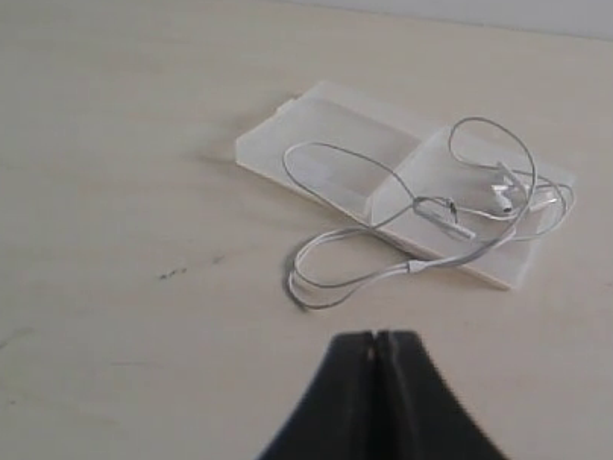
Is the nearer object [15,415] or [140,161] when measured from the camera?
[15,415]

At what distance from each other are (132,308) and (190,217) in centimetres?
7.2

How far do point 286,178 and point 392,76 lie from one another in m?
0.169

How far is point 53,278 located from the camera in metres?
0.369

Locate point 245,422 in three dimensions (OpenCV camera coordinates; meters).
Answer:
(-0.025, 0.079, 0.318)

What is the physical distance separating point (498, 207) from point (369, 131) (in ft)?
0.348

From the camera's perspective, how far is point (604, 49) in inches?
26.12

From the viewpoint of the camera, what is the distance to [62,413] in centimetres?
31.3

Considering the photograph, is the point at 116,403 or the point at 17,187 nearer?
the point at 116,403

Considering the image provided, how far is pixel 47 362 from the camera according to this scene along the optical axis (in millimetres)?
332

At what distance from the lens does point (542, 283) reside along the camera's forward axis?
404mm

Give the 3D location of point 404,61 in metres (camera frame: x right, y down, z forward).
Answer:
(0.079, -0.137, 0.596)

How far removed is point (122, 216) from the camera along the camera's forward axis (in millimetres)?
409

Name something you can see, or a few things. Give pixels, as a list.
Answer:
- white earphone cable (413, 264)
- clear case (295, 131)

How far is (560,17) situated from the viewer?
0.666 metres

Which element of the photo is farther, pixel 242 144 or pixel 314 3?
pixel 314 3

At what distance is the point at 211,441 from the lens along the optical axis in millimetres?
309

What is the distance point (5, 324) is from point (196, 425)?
0.100 meters
